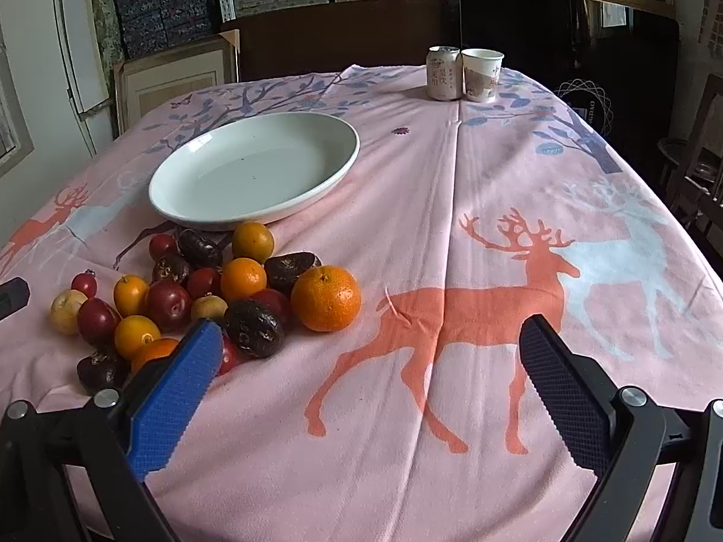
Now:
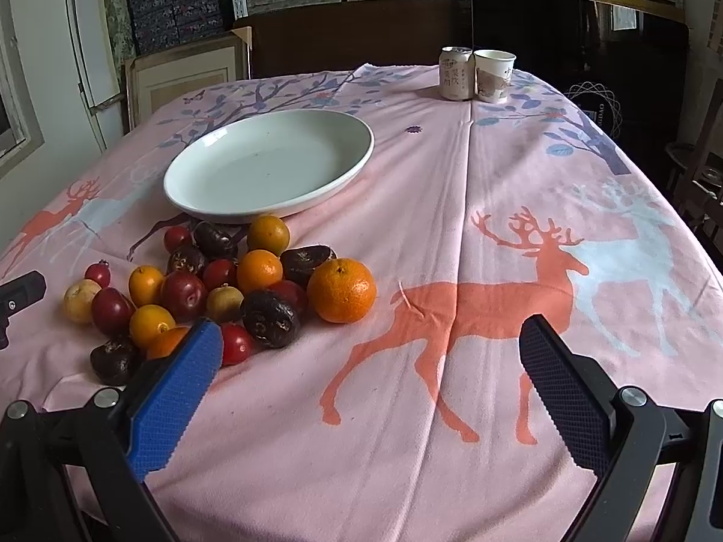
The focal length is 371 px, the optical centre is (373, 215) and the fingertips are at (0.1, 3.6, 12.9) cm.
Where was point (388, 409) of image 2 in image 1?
[374, 418]
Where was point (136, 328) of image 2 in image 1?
[121, 338]
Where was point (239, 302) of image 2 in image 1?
[222, 312]
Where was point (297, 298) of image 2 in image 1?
[281, 307]
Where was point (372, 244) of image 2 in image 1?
[359, 248]
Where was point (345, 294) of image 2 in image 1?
[328, 302]
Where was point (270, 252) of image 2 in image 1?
[254, 260]
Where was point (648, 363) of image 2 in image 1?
[642, 367]
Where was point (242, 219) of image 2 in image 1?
[226, 226]
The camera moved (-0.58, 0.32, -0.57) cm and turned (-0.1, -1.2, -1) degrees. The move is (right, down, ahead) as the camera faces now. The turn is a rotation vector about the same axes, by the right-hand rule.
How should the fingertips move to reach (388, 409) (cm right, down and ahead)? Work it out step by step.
Match in image 1: (374, 418)
Lens distortion: too large to triangulate
Depth ≈ 19.1 cm
Right of the camera ≈ 0.8 cm
Down from the camera ≈ 11.0 cm
From the fingertips = (right, down, depth) - fingertips = (0.8, 11.0, 19.1) - (0.1, 3.6, 12.9) = (0.7, 7.4, 6.2) cm
Between the fingers? no
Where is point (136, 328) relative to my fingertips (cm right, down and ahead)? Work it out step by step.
Match in image 1: (121, 338)
Lens distortion: too large to triangulate
Depth ≈ 21.8 cm
Right of the camera ≈ -17.1 cm
Down from the camera ≈ 8.1 cm
From the fingertips = (right, down, depth) - fingertips = (-17.1, 8.1, 21.8) - (0.1, 3.6, 12.9) = (-17.2, 4.5, 8.9) cm
Between the fingers? no
